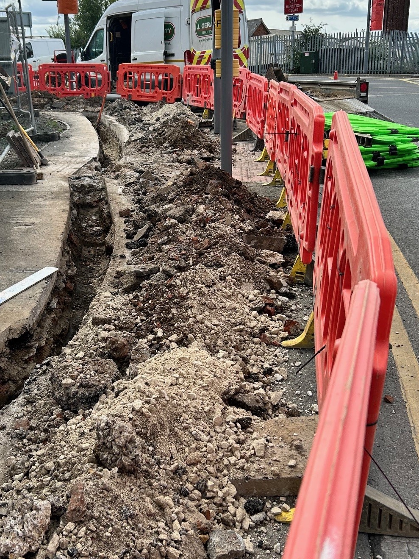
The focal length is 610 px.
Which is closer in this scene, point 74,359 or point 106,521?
point 106,521

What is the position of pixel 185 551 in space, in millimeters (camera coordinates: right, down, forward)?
(-93, 1025, 2332)

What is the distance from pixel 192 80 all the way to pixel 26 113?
5.81m

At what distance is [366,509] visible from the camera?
2.54 meters

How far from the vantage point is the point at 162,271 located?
194 inches

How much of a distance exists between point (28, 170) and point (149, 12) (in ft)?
41.6

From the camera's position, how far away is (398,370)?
375 cm

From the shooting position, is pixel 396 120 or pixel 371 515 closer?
pixel 371 515

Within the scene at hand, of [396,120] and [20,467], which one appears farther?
[396,120]

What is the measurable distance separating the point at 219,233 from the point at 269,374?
2.03 m

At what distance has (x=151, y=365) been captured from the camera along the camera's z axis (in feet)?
11.5

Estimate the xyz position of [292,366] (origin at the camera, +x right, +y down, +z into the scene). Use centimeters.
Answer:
(51, 53, 377)

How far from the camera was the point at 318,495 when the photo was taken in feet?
3.23

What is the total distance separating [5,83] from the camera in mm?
8568

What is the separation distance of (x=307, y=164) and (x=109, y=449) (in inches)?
112

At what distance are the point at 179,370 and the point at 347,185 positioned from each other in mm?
1364

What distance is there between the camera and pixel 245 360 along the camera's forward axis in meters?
3.74

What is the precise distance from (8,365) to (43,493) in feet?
5.76

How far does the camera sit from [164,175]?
8683mm

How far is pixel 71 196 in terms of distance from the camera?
8.30m

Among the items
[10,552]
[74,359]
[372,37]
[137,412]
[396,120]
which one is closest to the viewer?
[10,552]

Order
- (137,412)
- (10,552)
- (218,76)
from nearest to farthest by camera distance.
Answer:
(10,552) → (137,412) → (218,76)

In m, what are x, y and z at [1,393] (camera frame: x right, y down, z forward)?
(-1.40, 0.77, 4.07)
